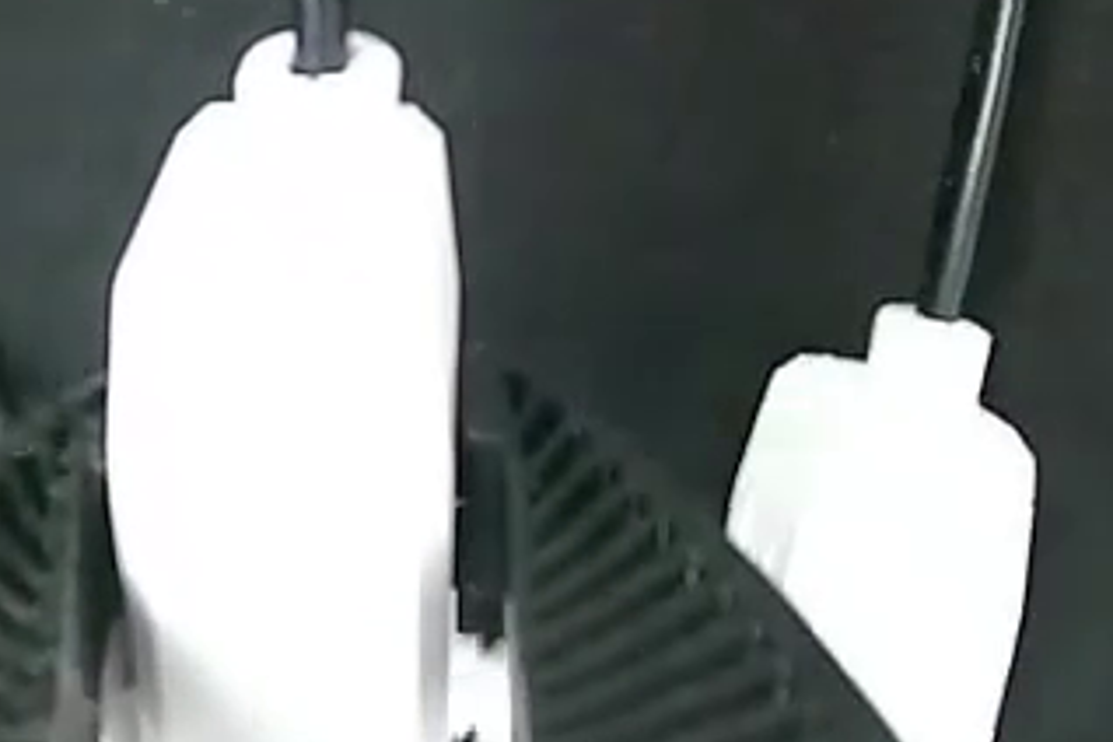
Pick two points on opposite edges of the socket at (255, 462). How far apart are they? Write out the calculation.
True size ≈ 2.4 cm
Endpoints: (106, 462), (453, 462)
Size in pixels = 453 - 106 = 347 px
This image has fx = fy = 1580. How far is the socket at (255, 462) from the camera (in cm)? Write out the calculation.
Distance = focal length · true size / size in pixels = 1580 · 2.4 / 347 = 10.9 cm
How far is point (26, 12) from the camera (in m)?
0.17
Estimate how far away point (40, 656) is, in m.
0.10
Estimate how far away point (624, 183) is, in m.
0.17
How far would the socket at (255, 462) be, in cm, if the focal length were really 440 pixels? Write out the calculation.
Distance = focal length · true size / size in pixels = 440 · 2.4 / 347 = 3.0 cm
